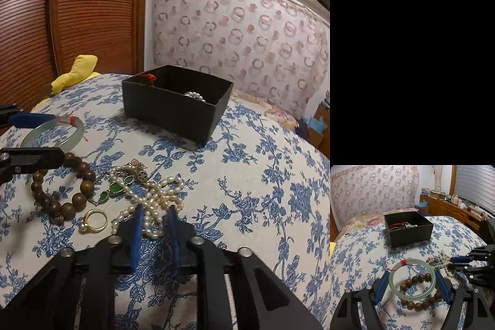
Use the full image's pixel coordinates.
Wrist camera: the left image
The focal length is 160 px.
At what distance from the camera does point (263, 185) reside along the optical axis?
0.515 feet

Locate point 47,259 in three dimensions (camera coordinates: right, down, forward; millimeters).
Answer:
(-100, 80, 87)

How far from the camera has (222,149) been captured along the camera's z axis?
0.624ft

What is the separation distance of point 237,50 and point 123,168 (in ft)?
6.770

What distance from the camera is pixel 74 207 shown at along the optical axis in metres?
0.118

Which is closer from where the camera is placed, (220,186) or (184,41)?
(220,186)

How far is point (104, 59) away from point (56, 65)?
0.378 m

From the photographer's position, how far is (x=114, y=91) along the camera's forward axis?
29.2cm

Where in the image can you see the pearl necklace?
[157,193]

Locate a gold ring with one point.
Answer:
[95,221]

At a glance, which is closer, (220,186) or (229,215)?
(229,215)

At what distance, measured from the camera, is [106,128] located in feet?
0.668

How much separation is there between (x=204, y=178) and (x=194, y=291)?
10.8 centimetres

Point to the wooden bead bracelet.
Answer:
[80,197]

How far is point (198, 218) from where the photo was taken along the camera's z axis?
12.9 cm

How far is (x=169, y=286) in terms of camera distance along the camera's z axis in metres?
0.089

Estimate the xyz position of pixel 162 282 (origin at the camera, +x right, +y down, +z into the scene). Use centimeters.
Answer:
(0.0, 8.5, 9.1)

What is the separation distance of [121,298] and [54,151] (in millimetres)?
119

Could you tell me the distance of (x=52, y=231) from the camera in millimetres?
105

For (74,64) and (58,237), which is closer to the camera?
(58,237)
